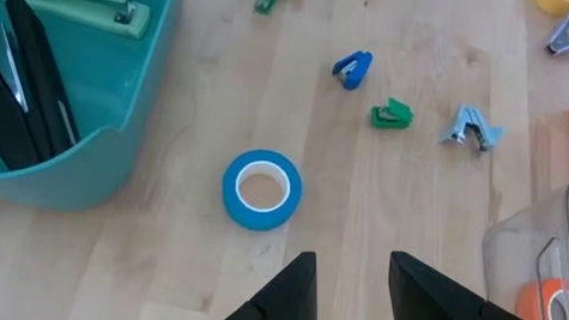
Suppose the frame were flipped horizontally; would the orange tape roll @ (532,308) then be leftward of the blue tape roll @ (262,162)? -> yes
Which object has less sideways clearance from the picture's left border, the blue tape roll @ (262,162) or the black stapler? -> the black stapler
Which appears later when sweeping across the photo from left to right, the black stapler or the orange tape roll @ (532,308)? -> the orange tape roll
